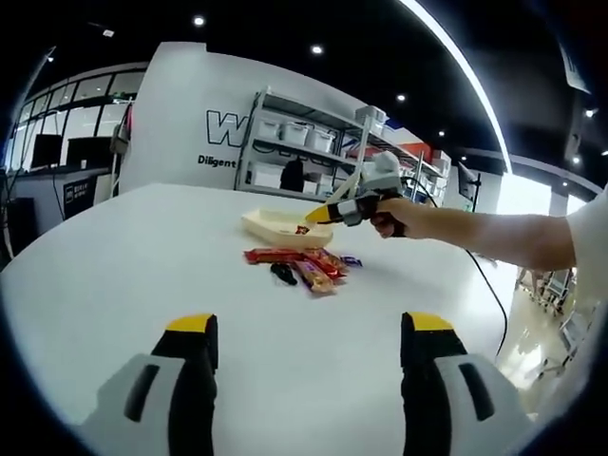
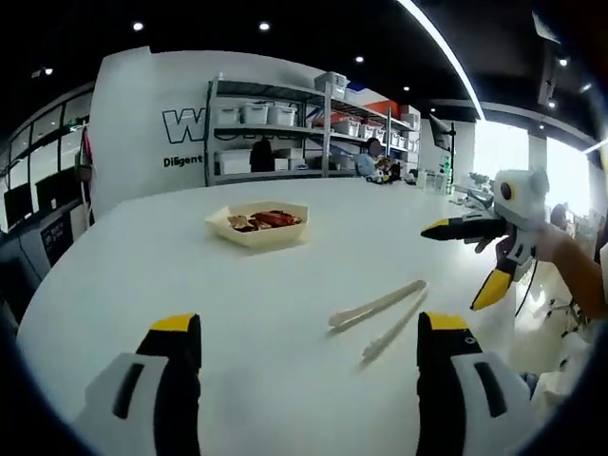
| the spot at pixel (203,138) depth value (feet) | 7 |
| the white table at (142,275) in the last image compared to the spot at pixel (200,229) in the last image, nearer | white table at (142,275) in the last image |
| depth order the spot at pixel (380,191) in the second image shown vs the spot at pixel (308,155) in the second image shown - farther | spot at pixel (308,155) in the second image shown |
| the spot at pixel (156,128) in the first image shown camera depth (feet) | 6 |
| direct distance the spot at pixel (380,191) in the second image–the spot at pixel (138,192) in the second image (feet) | 9 |
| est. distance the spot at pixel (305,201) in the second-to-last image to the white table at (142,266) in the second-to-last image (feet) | 3 |
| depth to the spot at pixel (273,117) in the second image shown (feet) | 7 |
